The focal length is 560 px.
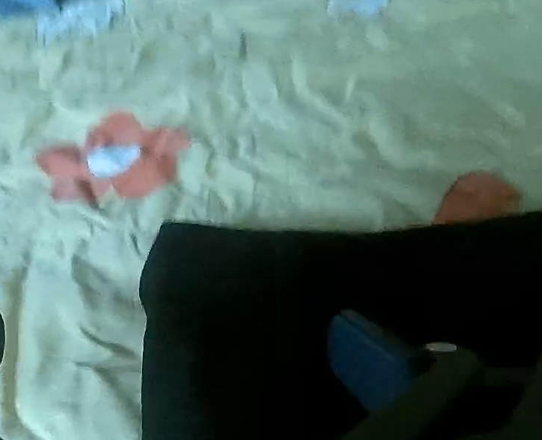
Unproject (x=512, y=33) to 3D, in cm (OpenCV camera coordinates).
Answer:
(19.9, -14.4, 39.6)

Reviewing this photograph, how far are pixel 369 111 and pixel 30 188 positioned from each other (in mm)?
206

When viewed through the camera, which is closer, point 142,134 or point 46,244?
point 46,244

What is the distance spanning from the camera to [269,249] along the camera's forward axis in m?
0.196

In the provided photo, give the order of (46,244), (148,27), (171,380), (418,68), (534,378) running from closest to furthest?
(534,378) < (171,380) < (46,244) < (418,68) < (148,27)

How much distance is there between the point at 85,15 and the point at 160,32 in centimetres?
13.4

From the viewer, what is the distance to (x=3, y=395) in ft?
0.616

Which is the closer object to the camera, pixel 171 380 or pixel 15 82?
pixel 171 380

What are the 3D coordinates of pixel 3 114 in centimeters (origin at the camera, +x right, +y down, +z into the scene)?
(-19.9, -7.8, 37.3)

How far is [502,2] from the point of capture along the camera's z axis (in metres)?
0.443

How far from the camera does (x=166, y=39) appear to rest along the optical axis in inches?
17.72

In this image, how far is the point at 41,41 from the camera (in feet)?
1.611

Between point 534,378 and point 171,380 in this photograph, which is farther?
point 171,380

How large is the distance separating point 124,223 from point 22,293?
62 mm

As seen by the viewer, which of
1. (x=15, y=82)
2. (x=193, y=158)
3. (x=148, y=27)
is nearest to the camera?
(x=193, y=158)

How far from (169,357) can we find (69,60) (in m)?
0.353

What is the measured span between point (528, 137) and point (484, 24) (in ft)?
0.543

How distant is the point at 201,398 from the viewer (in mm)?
162

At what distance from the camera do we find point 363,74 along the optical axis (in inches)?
14.25

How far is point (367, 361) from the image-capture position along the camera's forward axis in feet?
0.412

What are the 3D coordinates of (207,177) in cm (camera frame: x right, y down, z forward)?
(-3.3, -2.2, 28.8)

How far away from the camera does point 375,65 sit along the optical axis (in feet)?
1.221

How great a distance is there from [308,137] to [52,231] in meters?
0.149
